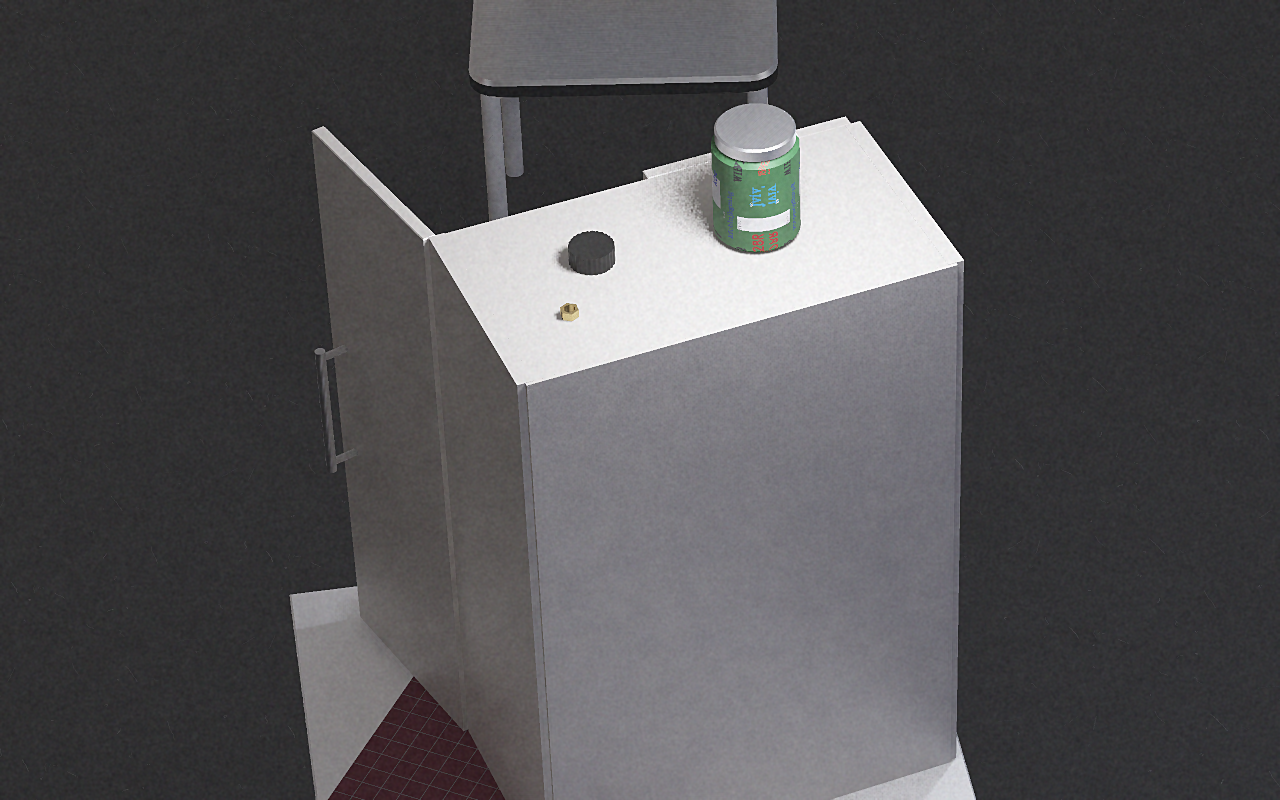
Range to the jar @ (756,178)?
13.9 ft
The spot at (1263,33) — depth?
23.6 ft
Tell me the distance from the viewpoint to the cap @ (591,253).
14.1 ft
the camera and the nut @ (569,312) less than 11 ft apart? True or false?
False
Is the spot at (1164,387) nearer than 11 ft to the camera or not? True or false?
False
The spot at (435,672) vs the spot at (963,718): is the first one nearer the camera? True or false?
True
